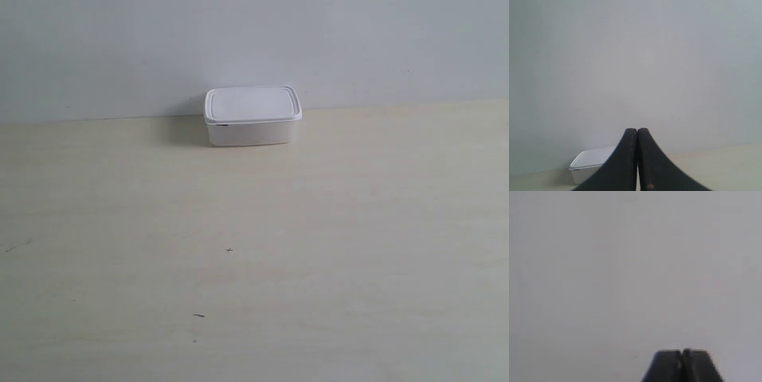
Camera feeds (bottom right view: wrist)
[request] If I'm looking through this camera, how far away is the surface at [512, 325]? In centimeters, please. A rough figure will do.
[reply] 65 centimeters
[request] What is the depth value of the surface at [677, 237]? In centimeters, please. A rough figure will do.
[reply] 67 centimeters
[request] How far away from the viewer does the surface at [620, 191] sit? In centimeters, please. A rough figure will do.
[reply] 64 centimeters
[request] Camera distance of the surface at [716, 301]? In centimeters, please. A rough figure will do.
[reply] 70 centimeters
